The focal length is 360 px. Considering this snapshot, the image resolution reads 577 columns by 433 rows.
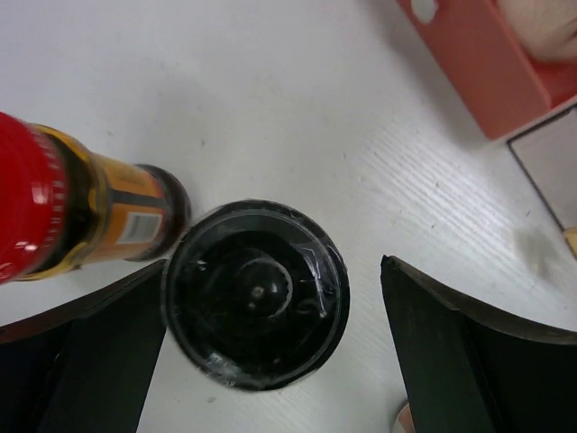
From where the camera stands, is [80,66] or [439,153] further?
[80,66]

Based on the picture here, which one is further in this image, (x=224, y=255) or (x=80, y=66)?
(x=80, y=66)

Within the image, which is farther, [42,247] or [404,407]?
[404,407]

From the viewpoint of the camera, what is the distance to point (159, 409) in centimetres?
24.9

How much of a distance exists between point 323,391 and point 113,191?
7.13 inches

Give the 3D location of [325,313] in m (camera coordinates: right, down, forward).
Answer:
(0.012, 0.031, 0.116)

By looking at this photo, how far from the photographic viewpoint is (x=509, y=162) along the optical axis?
23.0 cm

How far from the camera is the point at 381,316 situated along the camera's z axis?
23.5 centimetres

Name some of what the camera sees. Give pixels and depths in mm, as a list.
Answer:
- black-topped grinder bottle [256, 293]: 115 mm

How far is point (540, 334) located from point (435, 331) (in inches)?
1.10

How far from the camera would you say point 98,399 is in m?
0.090

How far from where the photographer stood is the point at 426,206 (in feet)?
0.770

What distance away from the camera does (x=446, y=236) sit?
0.233 m

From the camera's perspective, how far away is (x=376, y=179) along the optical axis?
0.239 meters

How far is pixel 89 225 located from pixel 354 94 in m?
0.182

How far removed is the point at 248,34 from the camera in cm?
25.2

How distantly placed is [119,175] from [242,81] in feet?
0.391

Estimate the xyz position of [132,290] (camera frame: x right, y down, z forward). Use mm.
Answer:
(-49, 22, 109)
